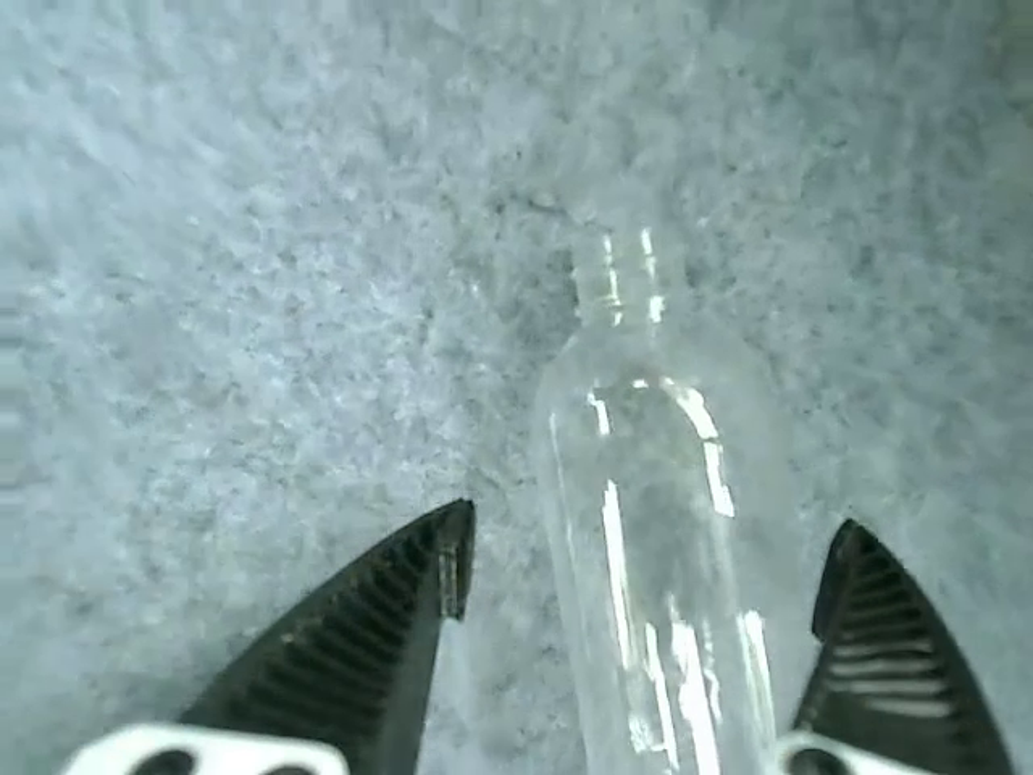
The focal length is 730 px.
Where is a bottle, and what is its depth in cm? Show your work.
Position in the image: (662, 460)
Opposite edges: (546, 523), (789, 485)
Span in pixels = √((789 - 546)² + (523 - 485)²) = 246 px
Physical span ≈ 5.4 cm
Depth = focal length · physical span / span in pixels = 730 · 5.4 / 246 = 16.0 cm
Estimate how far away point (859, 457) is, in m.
0.160
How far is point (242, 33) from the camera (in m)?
0.120
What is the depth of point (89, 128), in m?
0.116
